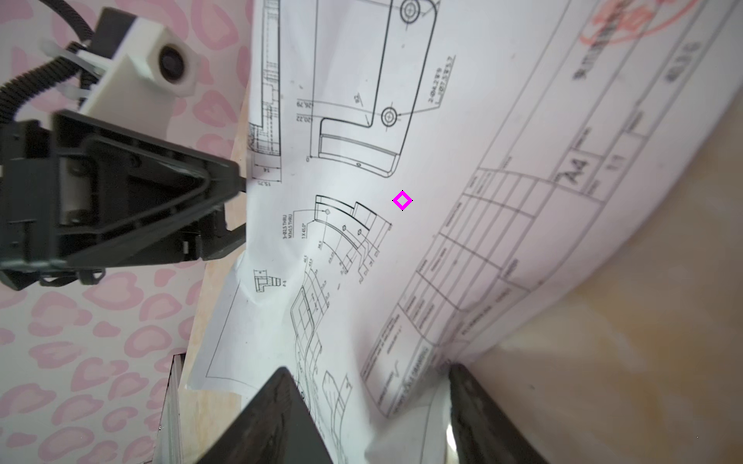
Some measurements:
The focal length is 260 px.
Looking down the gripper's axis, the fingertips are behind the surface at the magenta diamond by 0.052 meters.
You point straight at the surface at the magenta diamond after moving 0.017 meters to the right and 0.046 meters up.
